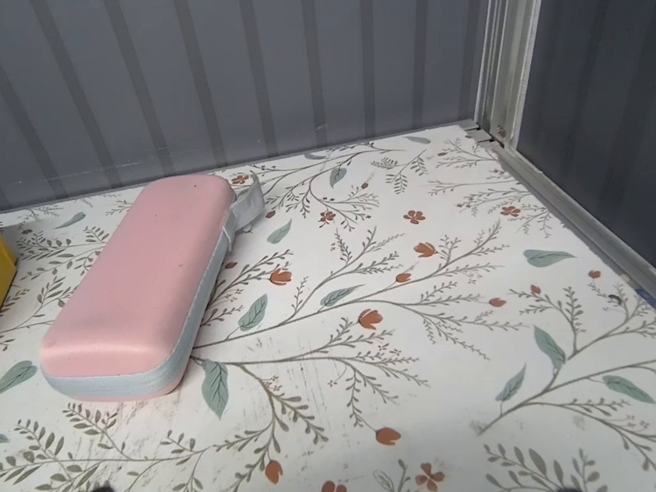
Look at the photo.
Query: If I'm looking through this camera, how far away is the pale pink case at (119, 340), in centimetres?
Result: It's roughly 22.5 centimeters from the lens.
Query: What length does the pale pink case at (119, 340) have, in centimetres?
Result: I make the pale pink case at (119, 340) about 17.1 centimeters.
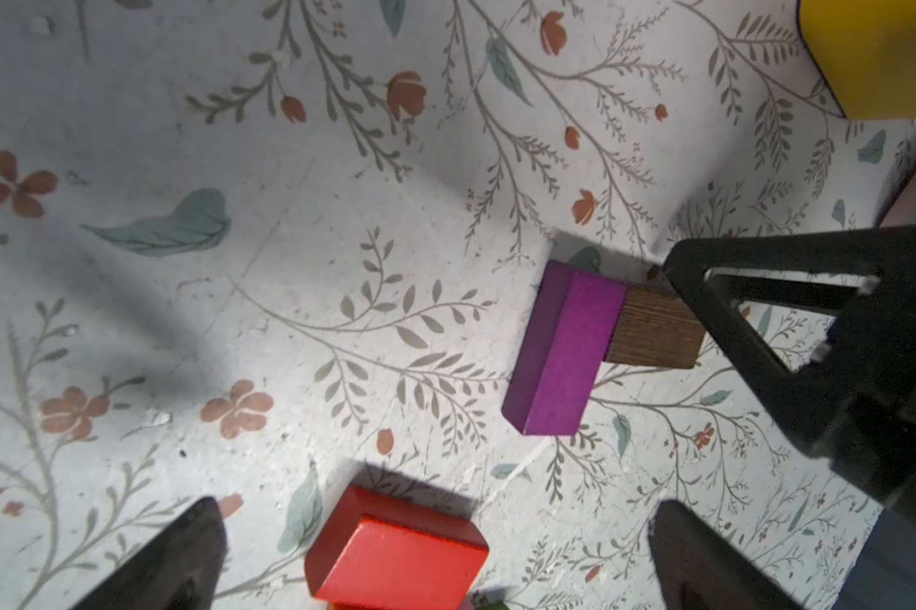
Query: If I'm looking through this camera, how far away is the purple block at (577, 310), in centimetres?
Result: It's roughly 15.0 centimeters from the lens.
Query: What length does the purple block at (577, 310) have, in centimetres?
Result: I make the purple block at (577, 310) about 5.8 centimeters.
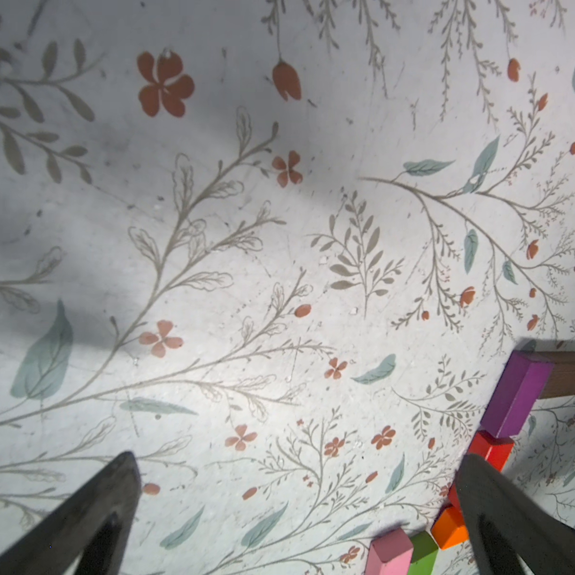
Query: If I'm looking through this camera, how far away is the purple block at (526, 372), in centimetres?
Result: It's roughly 21.5 centimeters from the lens.
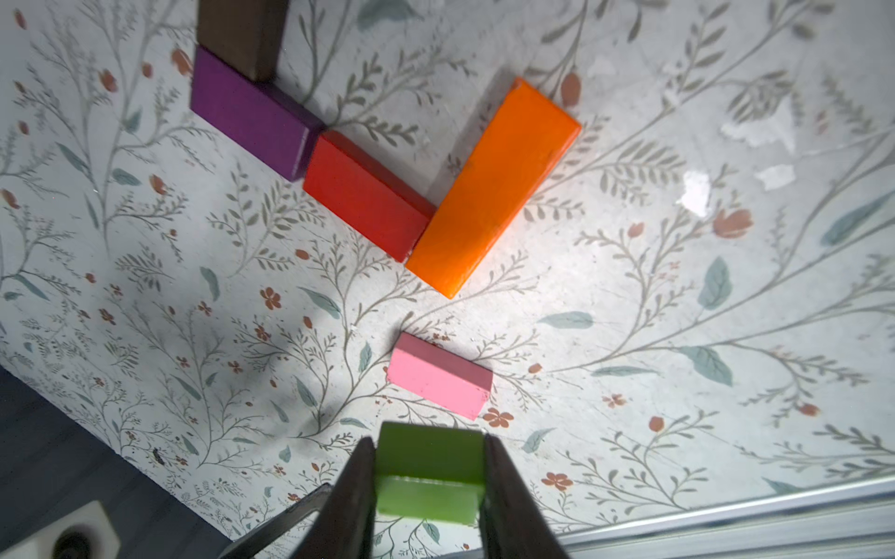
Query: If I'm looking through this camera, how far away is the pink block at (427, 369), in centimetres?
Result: It's roughly 18.5 centimeters from the lens.
